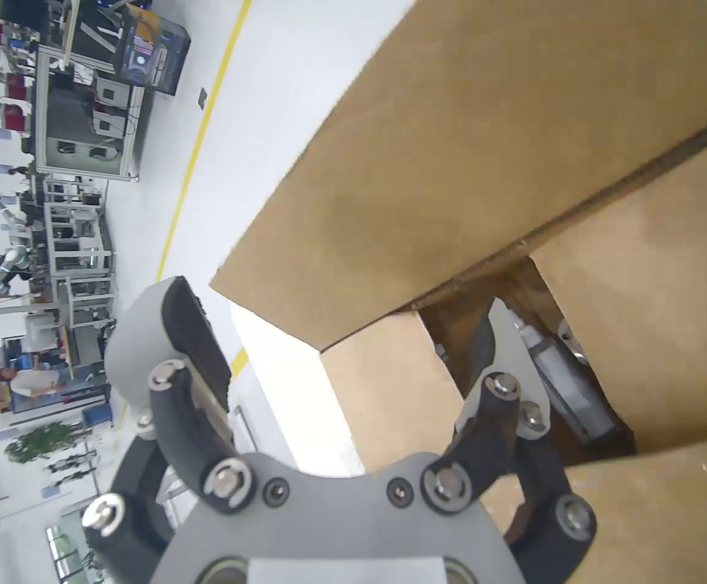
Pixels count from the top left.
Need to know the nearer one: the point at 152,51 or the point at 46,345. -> The point at 152,51
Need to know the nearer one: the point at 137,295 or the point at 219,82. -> The point at 219,82
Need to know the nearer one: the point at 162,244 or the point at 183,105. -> The point at 183,105
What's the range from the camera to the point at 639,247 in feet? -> About 0.5 feet
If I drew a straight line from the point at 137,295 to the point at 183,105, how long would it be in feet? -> About 7.7 feet
